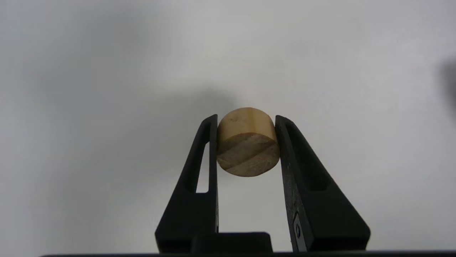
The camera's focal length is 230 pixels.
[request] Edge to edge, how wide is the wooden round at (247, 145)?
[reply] Best guess: 3.0 cm.
